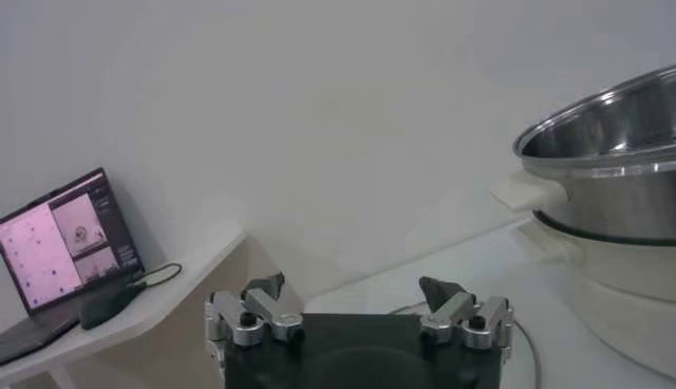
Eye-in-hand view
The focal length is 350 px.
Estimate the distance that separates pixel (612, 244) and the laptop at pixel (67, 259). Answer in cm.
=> 103.8 cm
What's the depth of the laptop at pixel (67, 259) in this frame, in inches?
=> 32.5 in
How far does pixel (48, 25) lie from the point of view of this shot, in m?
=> 0.728 m
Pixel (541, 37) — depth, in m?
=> 0.613 m
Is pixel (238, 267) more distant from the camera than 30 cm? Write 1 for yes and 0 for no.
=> 1
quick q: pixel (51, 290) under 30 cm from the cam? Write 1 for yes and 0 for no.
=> 0
